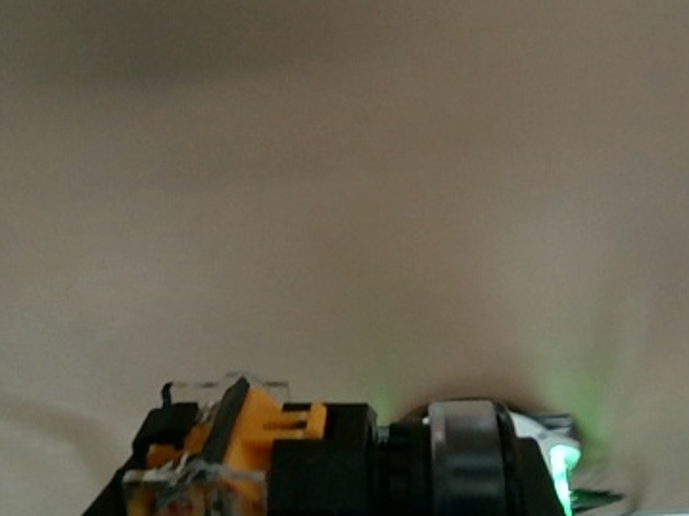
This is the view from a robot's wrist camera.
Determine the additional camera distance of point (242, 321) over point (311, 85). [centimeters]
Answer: Point (242, 321) is farther by 15.2 cm.
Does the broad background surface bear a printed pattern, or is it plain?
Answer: It is plain.
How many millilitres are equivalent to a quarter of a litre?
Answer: A quarter of a litre is equivalent to 250 millilitres.
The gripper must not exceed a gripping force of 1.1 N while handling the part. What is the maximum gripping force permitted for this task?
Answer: 1.1 N
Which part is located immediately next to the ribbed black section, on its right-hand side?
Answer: A grey cylindrical ring
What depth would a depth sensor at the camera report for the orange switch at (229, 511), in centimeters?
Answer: I'd say 12.6 cm.
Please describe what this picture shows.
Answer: The picture shows an orange and black device with clear plastic parts, a grey ring and a glowing green end, seen at the bottom edge against a plain beige surface.
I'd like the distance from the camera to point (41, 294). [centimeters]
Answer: I'd estimate 54.3 cm.
